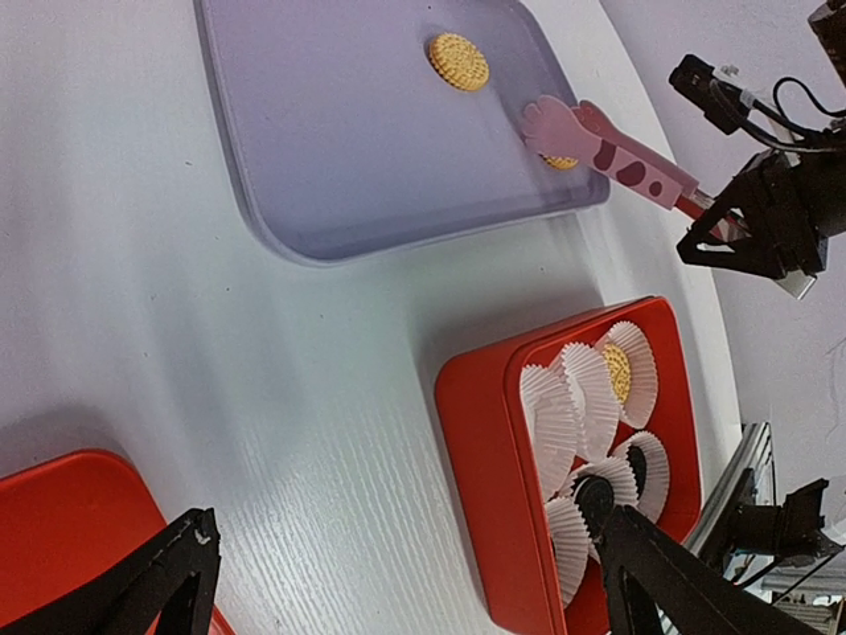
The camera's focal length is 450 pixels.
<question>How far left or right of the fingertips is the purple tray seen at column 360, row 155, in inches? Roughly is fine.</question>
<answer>Left by 1 in</answer>
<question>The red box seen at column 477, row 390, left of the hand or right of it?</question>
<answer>Right</answer>
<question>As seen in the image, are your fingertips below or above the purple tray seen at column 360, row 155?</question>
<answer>Below</answer>
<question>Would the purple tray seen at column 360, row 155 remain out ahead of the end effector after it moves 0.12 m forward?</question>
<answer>Yes</answer>
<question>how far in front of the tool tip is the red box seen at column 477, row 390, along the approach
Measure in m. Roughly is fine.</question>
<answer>Approx. 0.11 m</answer>
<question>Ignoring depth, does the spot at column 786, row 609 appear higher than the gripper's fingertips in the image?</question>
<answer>No</answer>
